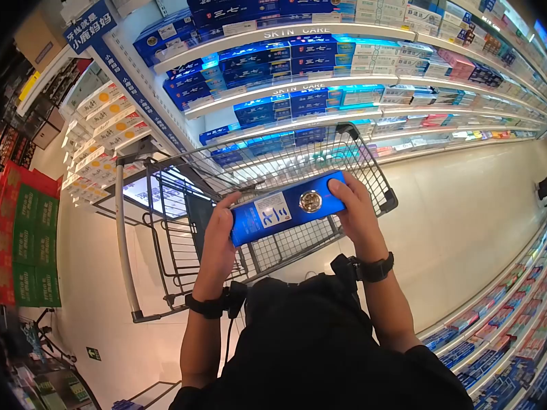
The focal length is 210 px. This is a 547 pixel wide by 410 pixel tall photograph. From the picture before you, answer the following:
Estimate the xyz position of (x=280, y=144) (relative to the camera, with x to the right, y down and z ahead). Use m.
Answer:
(0.037, -0.319, 1.072)

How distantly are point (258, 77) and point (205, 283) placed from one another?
0.648 m

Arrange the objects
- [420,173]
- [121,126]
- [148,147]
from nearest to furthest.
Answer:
[121,126]
[148,147]
[420,173]

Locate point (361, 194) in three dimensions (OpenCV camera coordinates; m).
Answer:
(0.132, -0.016, 0.295)

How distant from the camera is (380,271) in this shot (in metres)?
0.287

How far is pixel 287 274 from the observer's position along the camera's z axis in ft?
4.335

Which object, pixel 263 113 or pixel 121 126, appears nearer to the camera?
pixel 121 126

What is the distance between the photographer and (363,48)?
0.532 metres

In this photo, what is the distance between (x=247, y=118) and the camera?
0.819 metres

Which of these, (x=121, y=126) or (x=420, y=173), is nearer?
(x=121, y=126)

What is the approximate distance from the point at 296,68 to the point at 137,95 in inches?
20.27

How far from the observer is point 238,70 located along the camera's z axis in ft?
1.910

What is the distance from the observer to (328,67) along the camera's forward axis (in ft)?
2.029

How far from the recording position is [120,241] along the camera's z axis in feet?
1.466

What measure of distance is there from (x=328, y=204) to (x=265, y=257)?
25.65 inches

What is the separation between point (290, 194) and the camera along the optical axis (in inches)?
11.52

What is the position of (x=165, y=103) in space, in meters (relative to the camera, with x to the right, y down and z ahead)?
(-0.356, -0.336, 0.570)

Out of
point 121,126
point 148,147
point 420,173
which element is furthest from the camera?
point 420,173

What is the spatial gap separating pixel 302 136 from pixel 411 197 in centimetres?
93.9

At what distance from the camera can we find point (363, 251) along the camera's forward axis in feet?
0.975

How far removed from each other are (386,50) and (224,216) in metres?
0.802

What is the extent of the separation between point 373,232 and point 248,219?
7.26 inches
